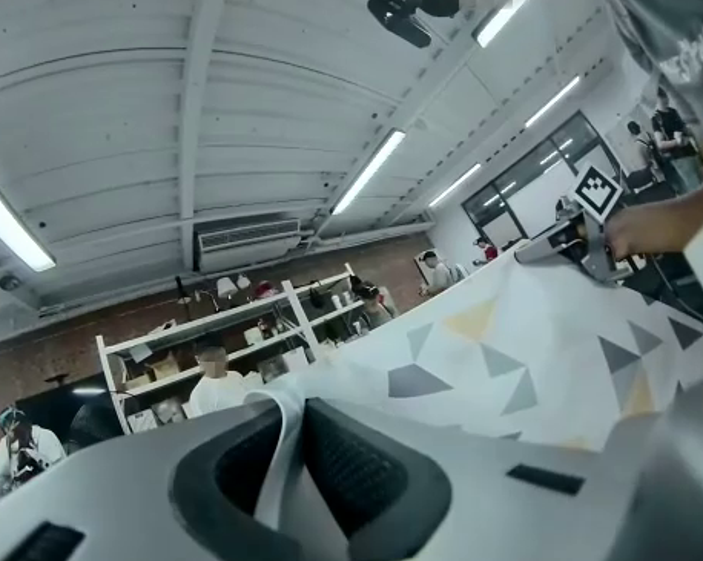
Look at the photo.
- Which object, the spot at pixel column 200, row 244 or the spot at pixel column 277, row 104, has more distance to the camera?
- The spot at pixel column 200, row 244.
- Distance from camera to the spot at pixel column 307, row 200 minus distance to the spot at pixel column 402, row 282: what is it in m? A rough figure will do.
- About -1.9 metres.
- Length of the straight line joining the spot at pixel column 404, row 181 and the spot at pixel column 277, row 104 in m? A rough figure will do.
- About 2.8 metres.
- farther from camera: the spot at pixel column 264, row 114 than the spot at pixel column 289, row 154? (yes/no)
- No.
